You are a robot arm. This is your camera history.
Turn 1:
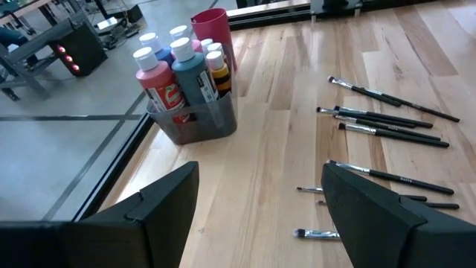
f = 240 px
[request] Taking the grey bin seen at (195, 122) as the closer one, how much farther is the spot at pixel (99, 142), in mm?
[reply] 1596mm
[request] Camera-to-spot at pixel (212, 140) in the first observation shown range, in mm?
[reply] 420mm
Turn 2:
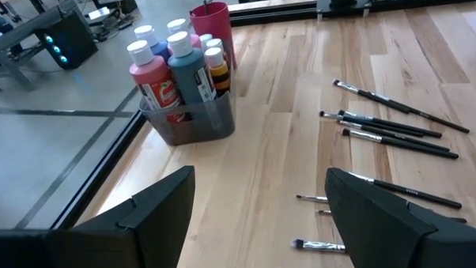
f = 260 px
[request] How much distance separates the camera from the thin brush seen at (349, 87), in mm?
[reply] 438mm
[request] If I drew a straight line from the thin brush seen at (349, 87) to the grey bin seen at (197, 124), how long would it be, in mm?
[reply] 266mm
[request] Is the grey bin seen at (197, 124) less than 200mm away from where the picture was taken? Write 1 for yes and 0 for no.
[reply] 0
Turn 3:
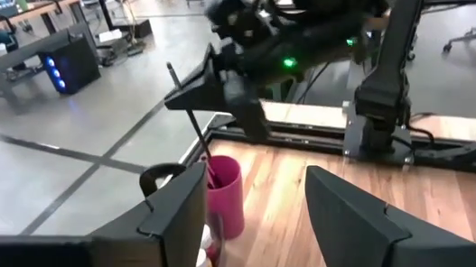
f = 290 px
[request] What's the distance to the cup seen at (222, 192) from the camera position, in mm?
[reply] 412mm
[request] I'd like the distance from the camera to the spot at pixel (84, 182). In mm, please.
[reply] 1940mm
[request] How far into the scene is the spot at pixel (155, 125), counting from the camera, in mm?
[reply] 2410mm
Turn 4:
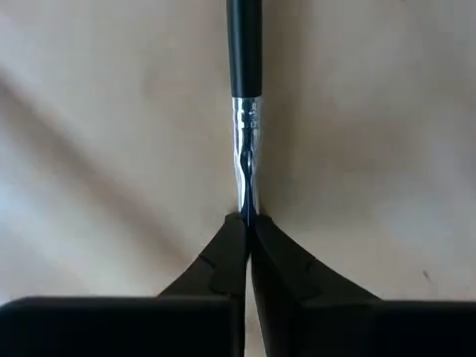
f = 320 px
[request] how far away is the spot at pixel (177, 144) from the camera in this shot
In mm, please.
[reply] 76mm
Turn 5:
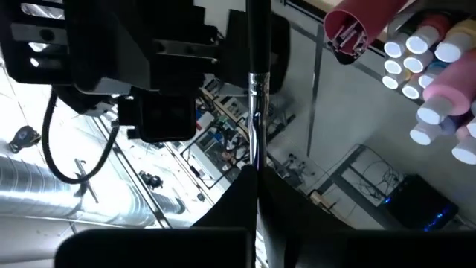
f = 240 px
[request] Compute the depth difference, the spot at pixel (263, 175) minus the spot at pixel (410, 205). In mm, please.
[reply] -2253mm
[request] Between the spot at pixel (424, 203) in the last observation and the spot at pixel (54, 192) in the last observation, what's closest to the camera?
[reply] the spot at pixel (424, 203) in the last observation
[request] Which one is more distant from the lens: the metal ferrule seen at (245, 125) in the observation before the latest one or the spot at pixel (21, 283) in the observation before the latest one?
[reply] the spot at pixel (21, 283) in the observation before the latest one
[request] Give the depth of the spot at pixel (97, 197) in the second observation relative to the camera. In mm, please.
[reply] 383mm
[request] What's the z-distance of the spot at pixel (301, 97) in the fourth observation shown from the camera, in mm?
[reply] 72mm
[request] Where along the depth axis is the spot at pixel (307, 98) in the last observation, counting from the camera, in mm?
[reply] 3154mm
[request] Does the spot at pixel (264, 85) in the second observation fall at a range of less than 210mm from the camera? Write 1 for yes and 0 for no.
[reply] 0
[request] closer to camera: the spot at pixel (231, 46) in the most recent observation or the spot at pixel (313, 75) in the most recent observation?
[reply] the spot at pixel (231, 46) in the most recent observation
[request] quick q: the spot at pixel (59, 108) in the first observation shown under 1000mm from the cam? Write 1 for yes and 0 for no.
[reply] 0
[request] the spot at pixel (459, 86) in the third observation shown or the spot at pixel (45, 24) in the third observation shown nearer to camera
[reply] the spot at pixel (459, 86) in the third observation shown
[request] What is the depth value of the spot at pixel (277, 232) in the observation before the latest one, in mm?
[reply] 88mm
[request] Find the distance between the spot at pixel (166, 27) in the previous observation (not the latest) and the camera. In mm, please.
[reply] 64mm
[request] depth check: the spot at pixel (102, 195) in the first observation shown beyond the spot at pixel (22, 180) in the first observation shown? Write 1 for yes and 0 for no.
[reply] 0
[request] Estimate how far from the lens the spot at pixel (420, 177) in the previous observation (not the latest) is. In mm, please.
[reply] 82mm
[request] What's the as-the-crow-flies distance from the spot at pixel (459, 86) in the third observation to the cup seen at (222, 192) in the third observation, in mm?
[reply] 2769mm
